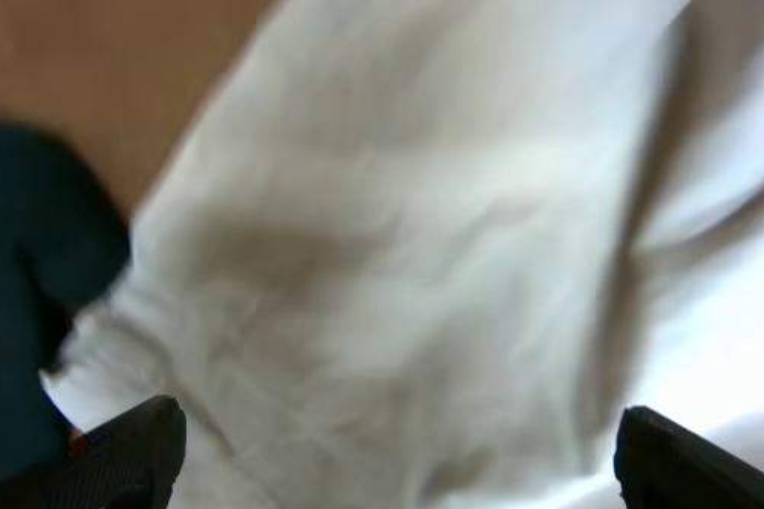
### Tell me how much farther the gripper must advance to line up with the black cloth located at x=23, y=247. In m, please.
Approx. 0.088 m

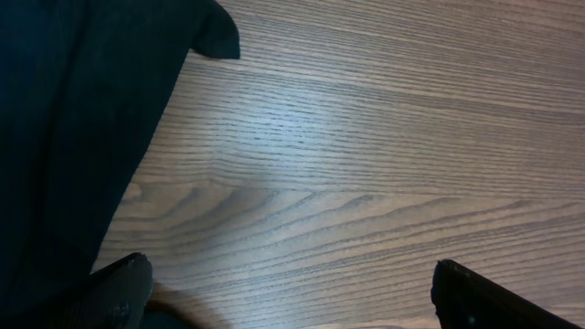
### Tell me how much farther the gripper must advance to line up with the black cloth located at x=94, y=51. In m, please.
Approx. 0.127 m

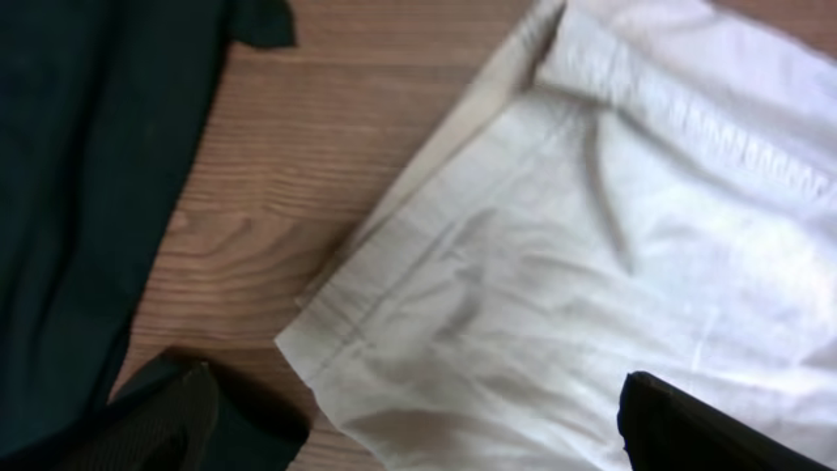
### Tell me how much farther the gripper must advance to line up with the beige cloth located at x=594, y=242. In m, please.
Approx. 0.138 m

